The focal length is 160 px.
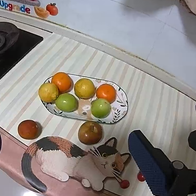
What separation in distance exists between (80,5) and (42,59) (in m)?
0.260

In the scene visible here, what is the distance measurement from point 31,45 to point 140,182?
25.29 inches

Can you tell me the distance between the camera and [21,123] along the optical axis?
37.7 centimetres

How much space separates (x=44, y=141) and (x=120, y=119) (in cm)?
24.3

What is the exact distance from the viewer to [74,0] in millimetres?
525

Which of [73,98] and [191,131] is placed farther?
[191,131]

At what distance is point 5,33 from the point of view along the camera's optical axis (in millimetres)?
562

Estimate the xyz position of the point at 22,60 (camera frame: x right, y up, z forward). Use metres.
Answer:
(-0.282, 0.142, 0.546)

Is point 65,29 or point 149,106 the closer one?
point 149,106

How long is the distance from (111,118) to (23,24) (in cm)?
61.6

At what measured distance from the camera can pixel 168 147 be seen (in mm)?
496

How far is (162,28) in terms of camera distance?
19.54 inches

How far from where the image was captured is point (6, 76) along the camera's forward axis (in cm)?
49.2

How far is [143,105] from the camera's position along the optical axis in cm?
56.5

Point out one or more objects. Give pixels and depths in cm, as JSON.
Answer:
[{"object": "pastel-striped mat", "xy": [153, 116], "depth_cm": 54.8}, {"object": "floral-rimmed white plate", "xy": [122, 107], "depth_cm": 51.6}]

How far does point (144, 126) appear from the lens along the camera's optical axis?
1.702 feet

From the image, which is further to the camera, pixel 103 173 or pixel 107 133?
pixel 107 133

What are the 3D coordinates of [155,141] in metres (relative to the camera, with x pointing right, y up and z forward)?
(0.194, -0.143, 0.498)
